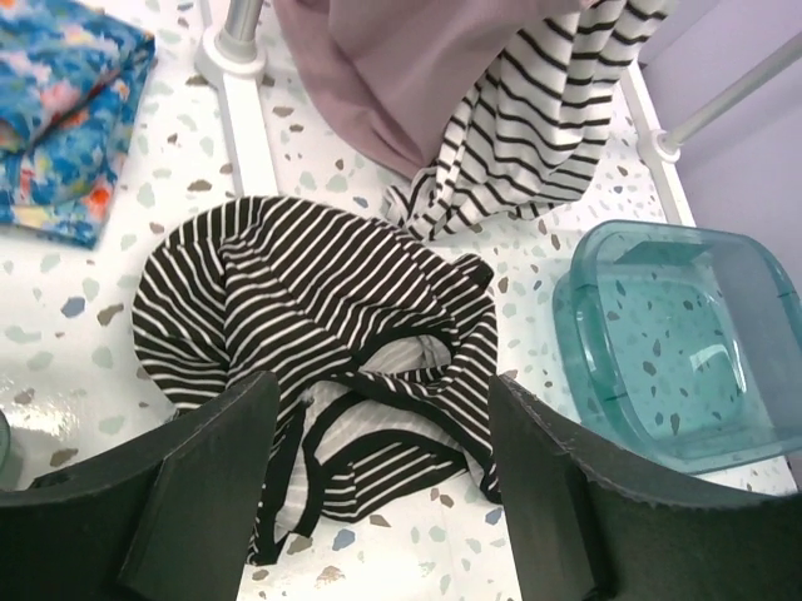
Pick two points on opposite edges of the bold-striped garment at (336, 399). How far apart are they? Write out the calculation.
Actual size: about 24.1 cm
Edges: (283, 198), (367, 512)
Size in the image = sqrt((367 - 283)^2 + (512 - 198)^2) = 325 px
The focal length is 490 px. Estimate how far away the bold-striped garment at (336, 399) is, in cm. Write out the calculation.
Distance from the camera = focal length * actual size / size in the image = 490 * 24.1 / 325 = 36.3 cm
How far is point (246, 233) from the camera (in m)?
0.340
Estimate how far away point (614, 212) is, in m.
0.638
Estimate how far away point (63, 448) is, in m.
0.304
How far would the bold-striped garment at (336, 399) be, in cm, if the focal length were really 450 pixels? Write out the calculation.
Distance from the camera = focal length * actual size / size in the image = 450 * 24.1 / 325 = 33.4 cm
